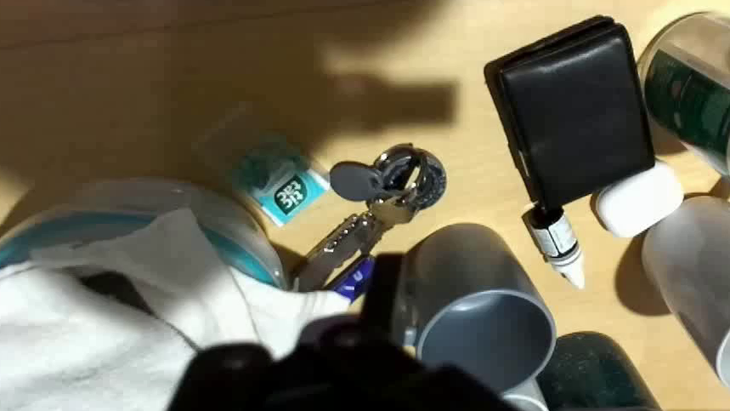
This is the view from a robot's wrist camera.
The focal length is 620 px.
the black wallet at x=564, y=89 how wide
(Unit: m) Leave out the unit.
0.088
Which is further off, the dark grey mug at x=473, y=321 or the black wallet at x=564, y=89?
dark grey mug
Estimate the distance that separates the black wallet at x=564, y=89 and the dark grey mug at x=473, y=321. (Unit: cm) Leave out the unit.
17.7
